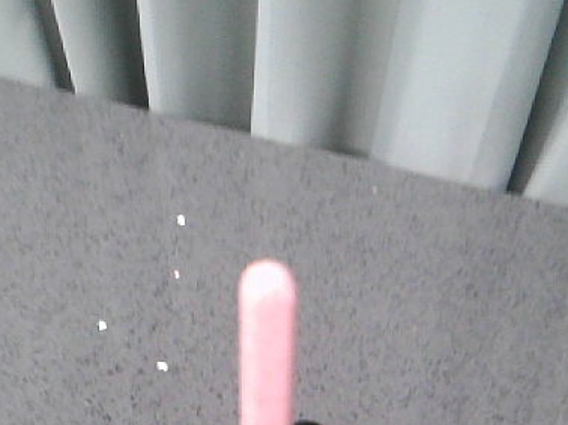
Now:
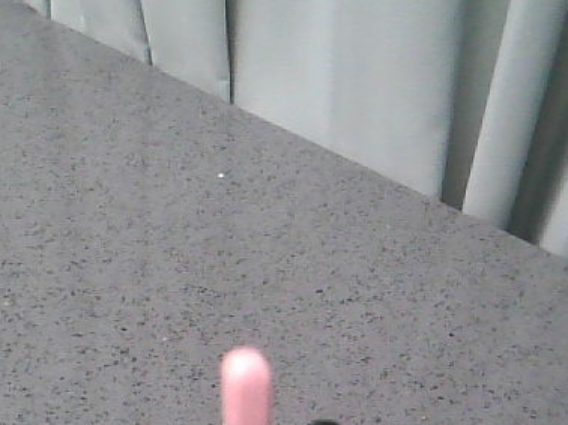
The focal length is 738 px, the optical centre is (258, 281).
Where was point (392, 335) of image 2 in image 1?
[4, 214]
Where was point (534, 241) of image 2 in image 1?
[142, 106]
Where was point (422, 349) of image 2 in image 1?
[31, 218]
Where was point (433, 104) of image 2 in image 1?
[6, 0]
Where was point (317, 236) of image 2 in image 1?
out of view
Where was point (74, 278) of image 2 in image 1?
out of view
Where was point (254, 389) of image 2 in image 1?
moved
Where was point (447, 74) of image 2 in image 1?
out of view
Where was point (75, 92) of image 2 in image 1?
out of view
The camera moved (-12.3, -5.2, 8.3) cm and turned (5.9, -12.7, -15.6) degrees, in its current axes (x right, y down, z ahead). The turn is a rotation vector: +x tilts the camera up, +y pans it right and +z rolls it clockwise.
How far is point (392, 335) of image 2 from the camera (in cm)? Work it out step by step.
Match in image 1: (4, 214)
Lens distortion: small
Corrected for the turn = (4, 214) rotated by (-5.9, 12.7, 15.6) degrees = (192, 250)
Disparity in x = 192 − 392 = -200 px
Pixels from centre = 192 − 258 = -66 px
Depth = (focal length × move right − pixels from centre × move ahead) / disparity = (738 × (-12.3) − (-66) × 8.3) / (-200) = (-9077.4 − (-547.8)) / (-200) = -8529.6 / (-200) = 42.6 cm
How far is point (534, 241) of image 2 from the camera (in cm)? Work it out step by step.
Match in image 1: (142, 106)
Lens distortion: small
Corrected for the turn = (142, 106) rotated by (-5.9, 12.7, 15.6) degrees = (345, 182)
Disparity in x = 345 − 534 = -189 px
Pixels from centre = 345 − 258 = 87 px
Depth = (focal length × move right − pixels from centre × move ahead) / disparity = (738 × (-12.3) − 87 × 8.3) / (-189) = (-9077.4 − 722.1) / (-189) = -9799.5 / (-189) = 51.8 cm
